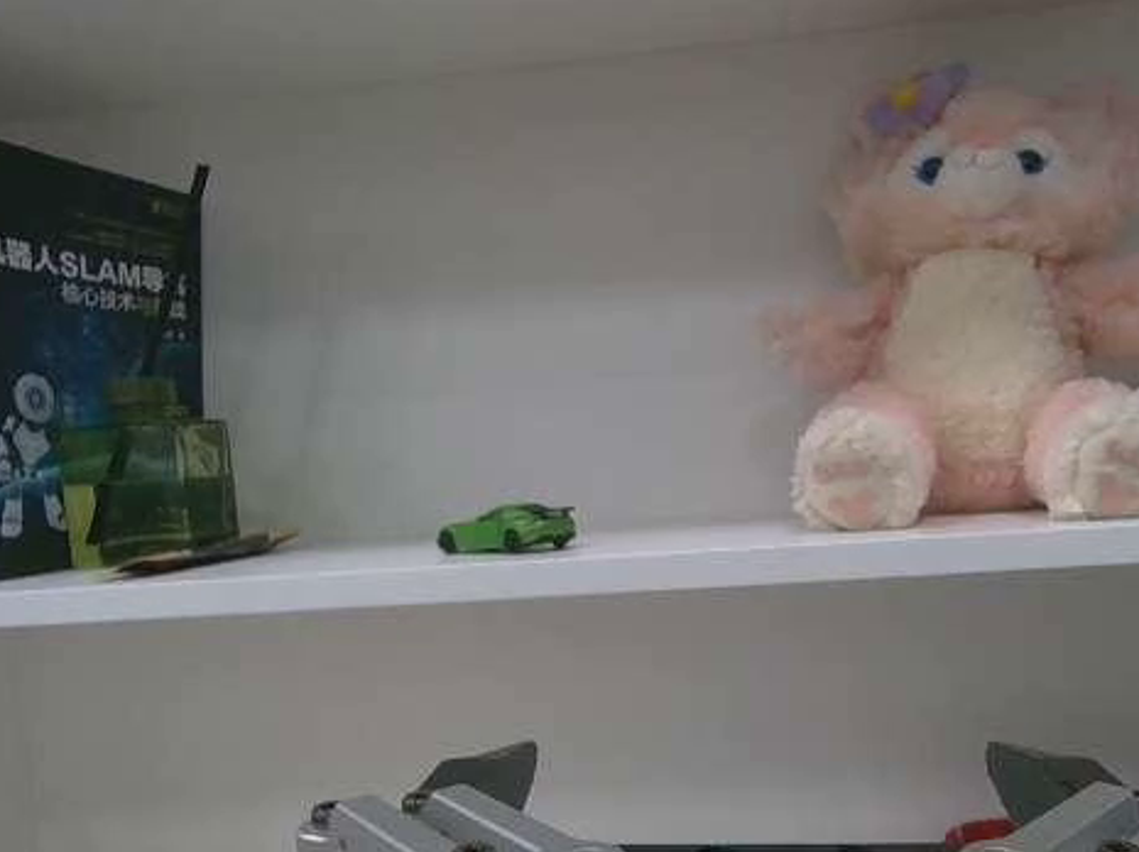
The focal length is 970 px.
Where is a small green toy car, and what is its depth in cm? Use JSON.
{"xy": [518, 527], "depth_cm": 49.3}
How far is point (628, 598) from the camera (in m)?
0.70
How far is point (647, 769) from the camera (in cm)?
71.5
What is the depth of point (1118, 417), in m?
0.45
